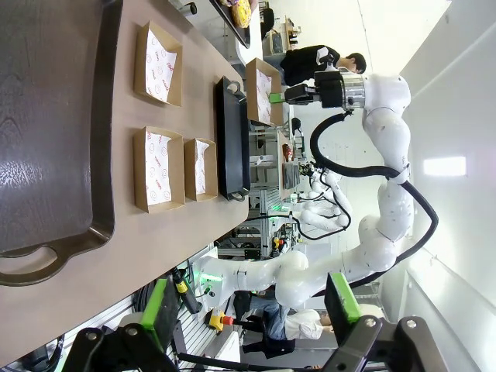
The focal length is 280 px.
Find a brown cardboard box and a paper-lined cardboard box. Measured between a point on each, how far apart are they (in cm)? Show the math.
Brown cardboard box: pixel (190, 146), depth ≈ 62.2 cm
Paper-lined cardboard box: pixel (171, 173), depth ≈ 56.0 cm
Gap across the image ≈ 7.0 cm
Depth gap = 62.2 - 56.0 = 6.2 cm
Distance = sqrt(gap across the image^2 + depth gap^2) = sqrt(7.0^2 + 6.2^2) = 9.4 cm
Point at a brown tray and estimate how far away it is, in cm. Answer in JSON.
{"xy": [57, 43], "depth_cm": 26.0}
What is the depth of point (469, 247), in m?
1.980
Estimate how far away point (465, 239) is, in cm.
206.6
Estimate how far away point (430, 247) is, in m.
2.862
